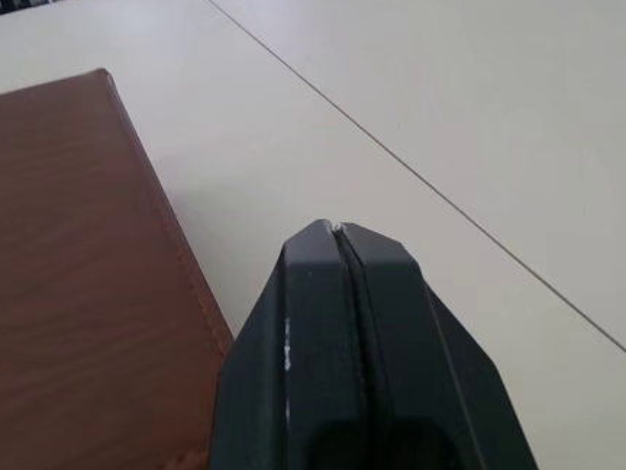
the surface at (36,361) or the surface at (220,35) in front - The surface at (36,361).
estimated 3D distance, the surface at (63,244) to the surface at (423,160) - 20.8 centimetres.
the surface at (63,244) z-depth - 17.6 centimetres.
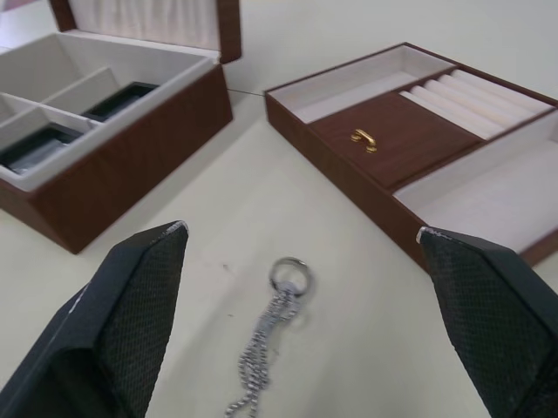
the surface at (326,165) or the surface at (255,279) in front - The surface at (255,279).
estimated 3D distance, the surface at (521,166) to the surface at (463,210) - 6.2 centimetres.
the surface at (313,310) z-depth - 16.9 centimetres.
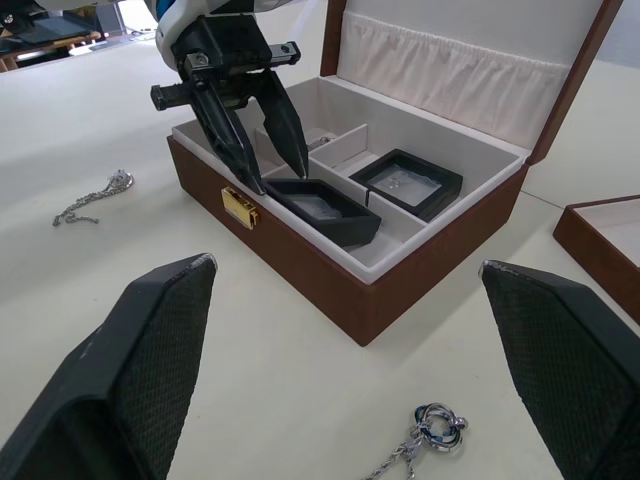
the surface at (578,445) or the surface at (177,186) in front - The surface at (578,445).
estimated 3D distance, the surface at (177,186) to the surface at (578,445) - 34.3 centimetres.
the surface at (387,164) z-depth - 33.8 centimetres.
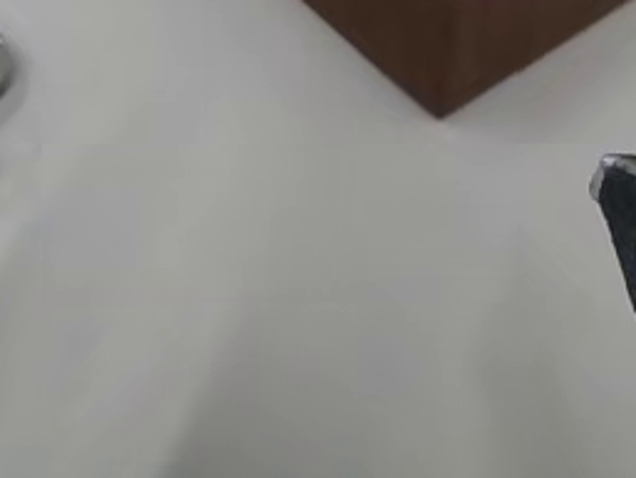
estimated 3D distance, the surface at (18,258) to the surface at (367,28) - 7.2 centimetres.
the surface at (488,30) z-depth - 15.5 centimetres.
